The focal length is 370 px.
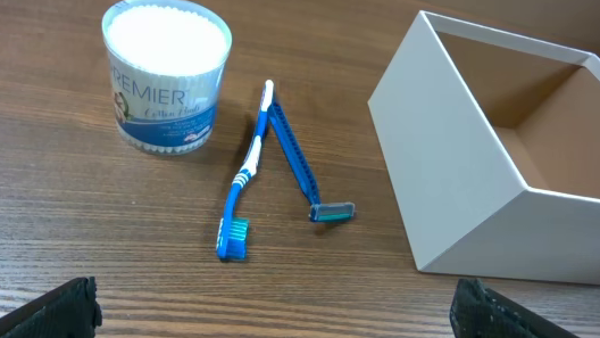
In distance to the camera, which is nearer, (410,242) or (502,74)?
(410,242)

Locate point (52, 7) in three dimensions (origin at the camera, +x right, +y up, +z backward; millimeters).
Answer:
(-237, 155, -335)

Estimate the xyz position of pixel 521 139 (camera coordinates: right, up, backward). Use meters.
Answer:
(0.243, 0.033, -0.419)

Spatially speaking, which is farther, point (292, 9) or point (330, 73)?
point (292, 9)

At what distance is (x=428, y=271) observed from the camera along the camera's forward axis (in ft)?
0.88

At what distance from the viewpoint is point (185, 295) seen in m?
0.21

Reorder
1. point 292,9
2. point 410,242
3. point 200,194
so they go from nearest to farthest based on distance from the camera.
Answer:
point 200,194
point 410,242
point 292,9

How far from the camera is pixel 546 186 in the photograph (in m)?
0.38

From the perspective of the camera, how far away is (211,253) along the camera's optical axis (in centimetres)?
22.9

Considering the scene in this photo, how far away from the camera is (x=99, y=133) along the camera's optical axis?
26.0cm

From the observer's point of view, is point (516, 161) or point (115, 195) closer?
point (115, 195)

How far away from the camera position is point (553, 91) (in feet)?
1.26

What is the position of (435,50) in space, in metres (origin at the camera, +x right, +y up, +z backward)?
(0.100, 0.087, -0.277)

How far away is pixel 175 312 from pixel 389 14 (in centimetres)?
49.7

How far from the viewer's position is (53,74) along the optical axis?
11.12 inches

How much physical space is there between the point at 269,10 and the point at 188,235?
32.1 centimetres

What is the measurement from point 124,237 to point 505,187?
0.724ft

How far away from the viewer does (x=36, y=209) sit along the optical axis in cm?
21.2

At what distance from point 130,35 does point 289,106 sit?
15.9 cm

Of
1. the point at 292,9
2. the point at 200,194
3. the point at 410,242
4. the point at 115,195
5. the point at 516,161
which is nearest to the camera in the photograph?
the point at 115,195

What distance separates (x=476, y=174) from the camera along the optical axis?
228 mm

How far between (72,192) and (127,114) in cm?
6.1

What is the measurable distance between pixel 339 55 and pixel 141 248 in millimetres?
309
